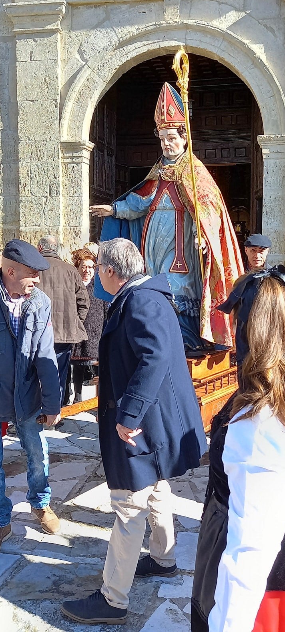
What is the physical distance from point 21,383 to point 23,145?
5.61 metres

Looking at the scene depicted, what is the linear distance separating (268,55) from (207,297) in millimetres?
4611

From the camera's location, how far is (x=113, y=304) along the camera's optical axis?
8.31 feet

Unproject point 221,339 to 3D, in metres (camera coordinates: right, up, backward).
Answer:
(0.54, -0.16, -3.99)

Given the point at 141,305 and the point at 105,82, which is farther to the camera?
the point at 105,82

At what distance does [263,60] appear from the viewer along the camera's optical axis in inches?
282

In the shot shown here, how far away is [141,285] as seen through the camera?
97.2 inches

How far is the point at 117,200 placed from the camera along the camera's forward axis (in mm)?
4385

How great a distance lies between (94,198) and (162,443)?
7.02 meters

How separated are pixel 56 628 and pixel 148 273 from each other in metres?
2.42

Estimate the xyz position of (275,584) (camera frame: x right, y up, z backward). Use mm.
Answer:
(313, -632, -1417)

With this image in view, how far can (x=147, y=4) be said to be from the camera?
7415 millimetres

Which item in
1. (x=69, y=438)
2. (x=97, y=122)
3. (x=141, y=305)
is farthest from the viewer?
(x=97, y=122)

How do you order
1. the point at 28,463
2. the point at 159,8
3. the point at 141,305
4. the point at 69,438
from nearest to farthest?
the point at 141,305, the point at 28,463, the point at 69,438, the point at 159,8

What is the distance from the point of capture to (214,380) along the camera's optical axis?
4.02 m

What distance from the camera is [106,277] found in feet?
8.34

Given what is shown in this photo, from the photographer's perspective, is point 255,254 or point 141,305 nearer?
point 141,305

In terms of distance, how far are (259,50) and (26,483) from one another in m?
5.89

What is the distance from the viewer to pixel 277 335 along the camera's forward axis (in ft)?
4.70

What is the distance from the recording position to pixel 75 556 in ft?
10.3

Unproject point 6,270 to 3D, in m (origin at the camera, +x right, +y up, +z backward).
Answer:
(-0.68, 0.23, -2.95)

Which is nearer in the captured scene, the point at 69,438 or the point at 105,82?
the point at 69,438

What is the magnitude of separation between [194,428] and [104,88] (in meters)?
6.27
